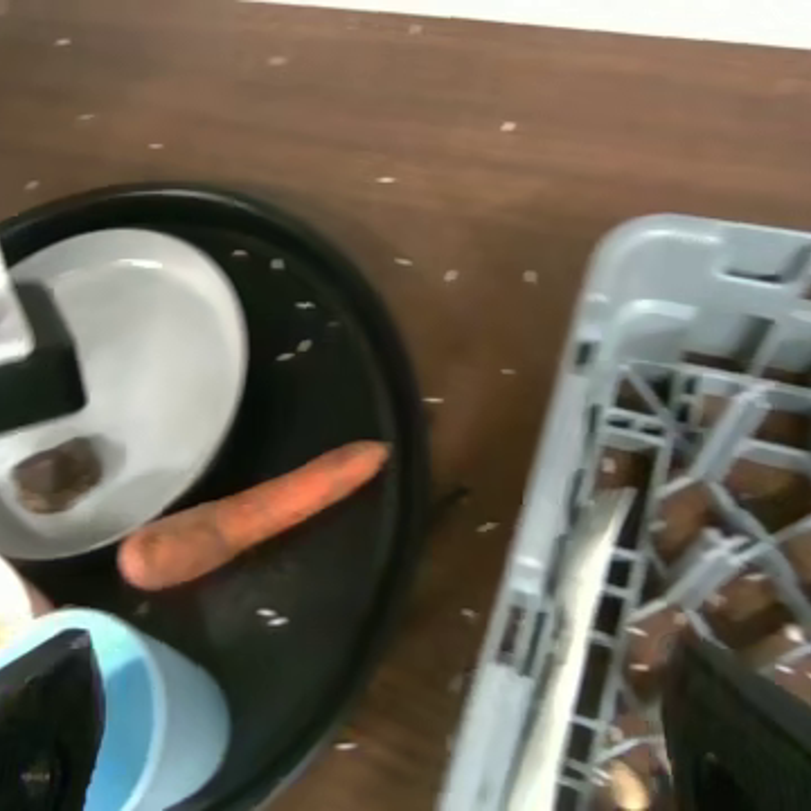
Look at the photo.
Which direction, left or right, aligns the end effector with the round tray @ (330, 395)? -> left
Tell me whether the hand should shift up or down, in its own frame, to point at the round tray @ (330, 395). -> down
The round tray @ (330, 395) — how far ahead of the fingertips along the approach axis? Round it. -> 0.27 m
